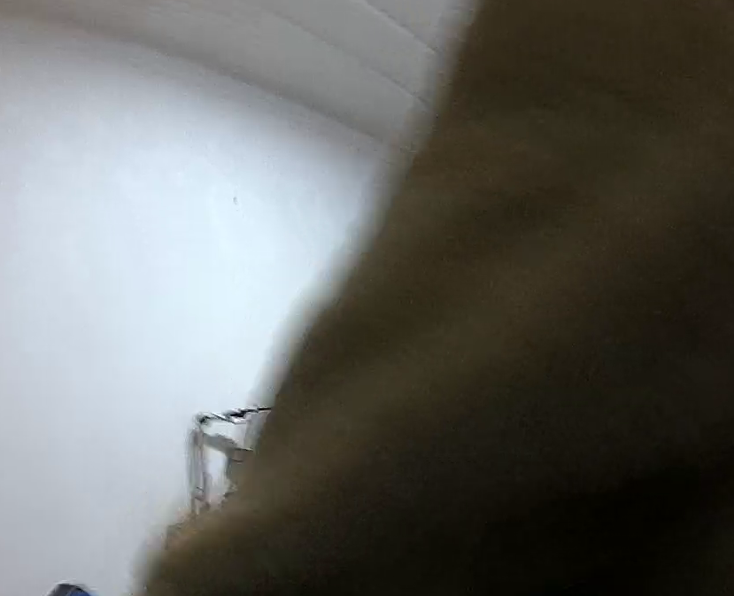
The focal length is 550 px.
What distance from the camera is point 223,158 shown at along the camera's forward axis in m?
2.504

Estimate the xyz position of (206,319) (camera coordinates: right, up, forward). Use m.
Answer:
(-0.678, -0.076, 2.265)

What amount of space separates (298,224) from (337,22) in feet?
3.555

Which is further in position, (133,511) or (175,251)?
(175,251)

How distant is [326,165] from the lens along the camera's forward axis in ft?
10.124

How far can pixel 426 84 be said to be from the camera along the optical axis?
313.8 centimetres

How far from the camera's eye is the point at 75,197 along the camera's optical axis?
187.5cm

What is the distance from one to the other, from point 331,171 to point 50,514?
2.305 m

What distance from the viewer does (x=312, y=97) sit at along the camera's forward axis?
3093 mm

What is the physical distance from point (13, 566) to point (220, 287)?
143.0 centimetres

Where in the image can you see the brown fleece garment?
(598, 377)

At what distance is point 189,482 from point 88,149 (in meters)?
1.435

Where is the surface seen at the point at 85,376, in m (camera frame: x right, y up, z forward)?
(-1.015, -0.246, 1.782)

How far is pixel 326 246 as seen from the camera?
9.723 ft

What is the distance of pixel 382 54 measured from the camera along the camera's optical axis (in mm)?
2803

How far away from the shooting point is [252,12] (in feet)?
7.592
